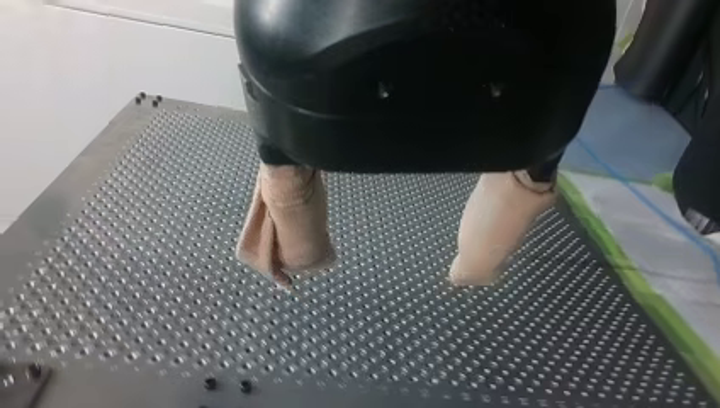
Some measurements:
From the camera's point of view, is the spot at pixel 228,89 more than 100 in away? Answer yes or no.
No

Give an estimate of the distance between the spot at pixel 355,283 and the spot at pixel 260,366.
17.1 cm

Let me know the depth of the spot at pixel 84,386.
42.5 cm

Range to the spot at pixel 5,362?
42.6 cm

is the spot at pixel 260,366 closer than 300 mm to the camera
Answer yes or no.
No

